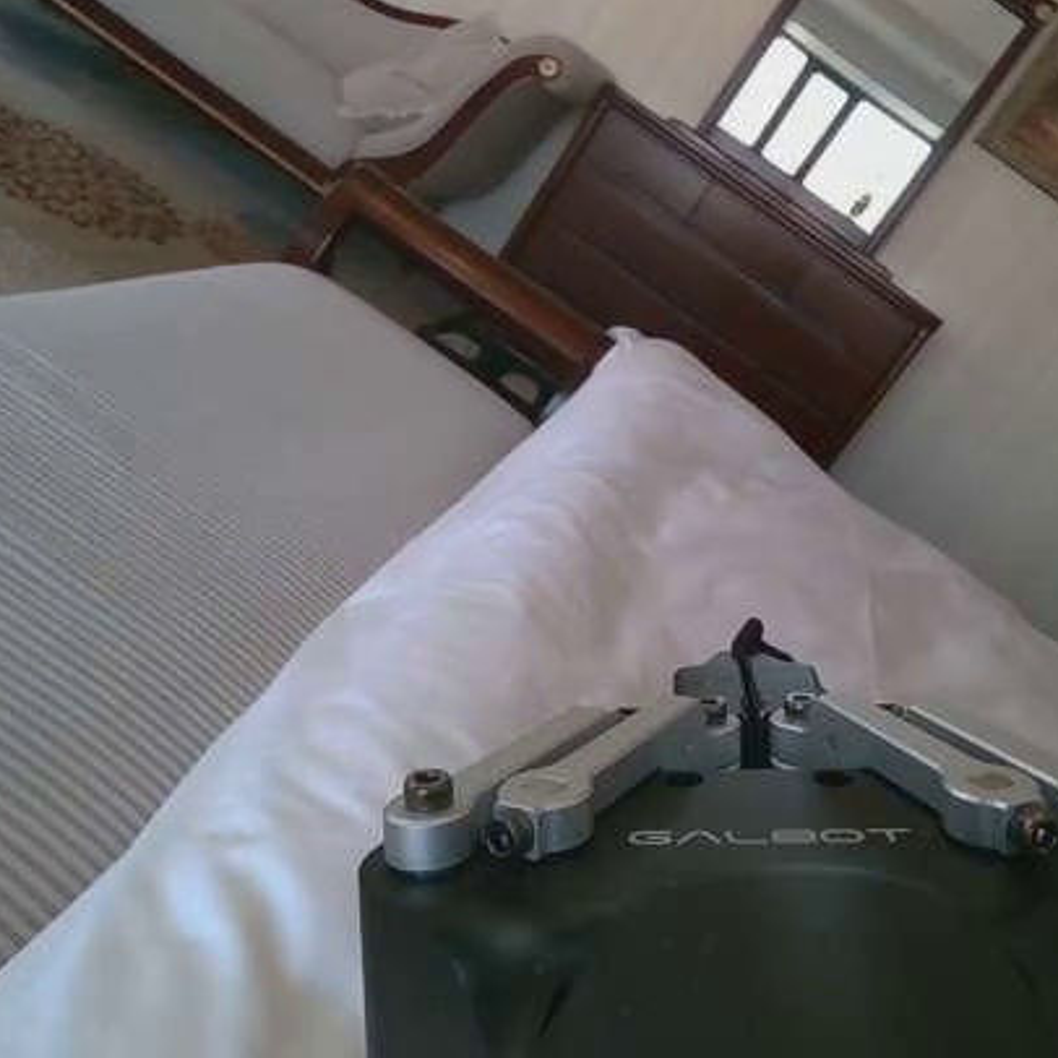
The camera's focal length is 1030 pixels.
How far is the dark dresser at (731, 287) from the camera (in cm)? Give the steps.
Actual size ≈ 113.1 cm
Edge pixels: (558, 167), (884, 393)
Apparent size = √((884 − 558)² + (393 − 167)²) = 397 px
Depth = focal length × actual size / apparent size = 1030 × 113.1 / 397 = 293.4 cm
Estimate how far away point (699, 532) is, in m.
0.929
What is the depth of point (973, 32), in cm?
313.4
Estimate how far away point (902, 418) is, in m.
3.454
